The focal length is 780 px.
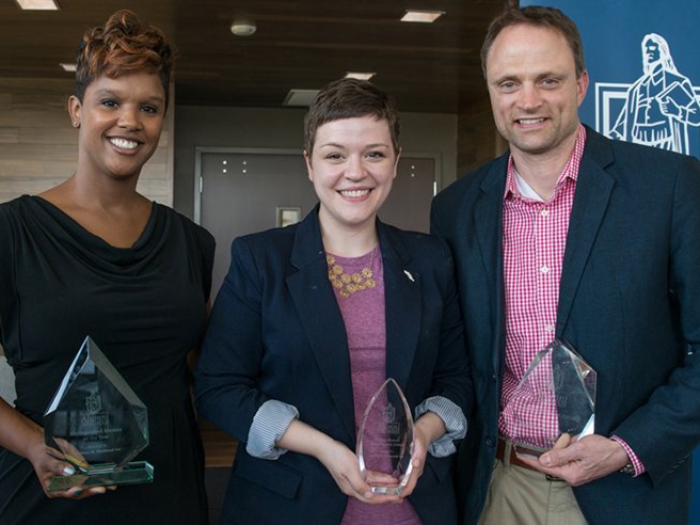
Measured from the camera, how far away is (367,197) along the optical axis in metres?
1.57

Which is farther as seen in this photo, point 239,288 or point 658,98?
point 658,98

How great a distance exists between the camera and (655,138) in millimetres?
2303

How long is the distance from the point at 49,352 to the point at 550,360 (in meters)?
0.94

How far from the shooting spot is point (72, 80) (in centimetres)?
619

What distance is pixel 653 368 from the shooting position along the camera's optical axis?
1.69 metres

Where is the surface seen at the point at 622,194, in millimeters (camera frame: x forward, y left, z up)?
(1713, -591, 147)

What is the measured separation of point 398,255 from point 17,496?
2.91ft

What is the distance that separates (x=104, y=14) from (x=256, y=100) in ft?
9.80

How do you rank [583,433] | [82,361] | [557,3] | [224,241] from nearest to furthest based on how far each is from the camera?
[82,361] → [583,433] → [557,3] → [224,241]

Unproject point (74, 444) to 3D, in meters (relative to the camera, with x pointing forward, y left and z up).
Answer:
(1.28, 0.46, -0.31)

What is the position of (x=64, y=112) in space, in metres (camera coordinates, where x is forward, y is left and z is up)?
(6.11, 2.29, 1.20)

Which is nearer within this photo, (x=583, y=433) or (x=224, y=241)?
(x=583, y=433)

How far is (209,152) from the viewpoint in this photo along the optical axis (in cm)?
784

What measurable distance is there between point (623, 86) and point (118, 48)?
58.1 inches

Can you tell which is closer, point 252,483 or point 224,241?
point 252,483

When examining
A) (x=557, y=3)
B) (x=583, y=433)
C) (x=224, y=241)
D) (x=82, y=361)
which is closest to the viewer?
(x=82, y=361)

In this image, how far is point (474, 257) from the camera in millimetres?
1792

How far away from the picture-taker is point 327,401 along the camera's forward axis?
152cm

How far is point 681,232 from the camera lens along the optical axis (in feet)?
5.45

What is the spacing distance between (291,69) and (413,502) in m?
5.14

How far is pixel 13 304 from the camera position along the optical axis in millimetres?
1403

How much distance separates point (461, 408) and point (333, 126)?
0.64 meters
